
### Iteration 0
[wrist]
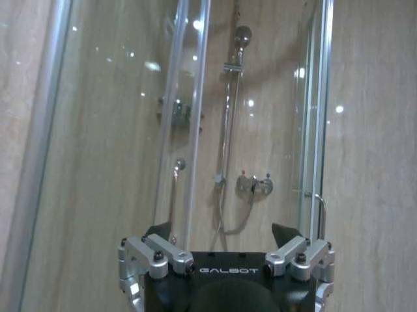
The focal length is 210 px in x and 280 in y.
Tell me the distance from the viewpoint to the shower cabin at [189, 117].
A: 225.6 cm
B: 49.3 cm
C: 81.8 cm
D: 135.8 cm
B
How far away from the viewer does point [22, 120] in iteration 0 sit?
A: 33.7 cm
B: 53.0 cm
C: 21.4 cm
B

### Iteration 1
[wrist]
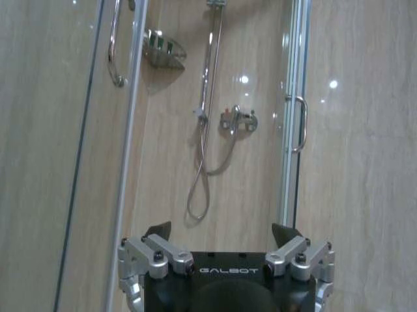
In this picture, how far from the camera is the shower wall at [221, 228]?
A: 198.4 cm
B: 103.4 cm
B
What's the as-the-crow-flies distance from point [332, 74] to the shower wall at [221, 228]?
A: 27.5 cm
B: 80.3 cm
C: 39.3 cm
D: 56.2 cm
B
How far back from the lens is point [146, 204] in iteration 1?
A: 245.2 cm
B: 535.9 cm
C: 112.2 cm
C
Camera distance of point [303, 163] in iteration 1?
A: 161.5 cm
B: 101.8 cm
B
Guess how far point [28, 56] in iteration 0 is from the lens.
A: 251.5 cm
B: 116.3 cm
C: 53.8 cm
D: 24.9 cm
C
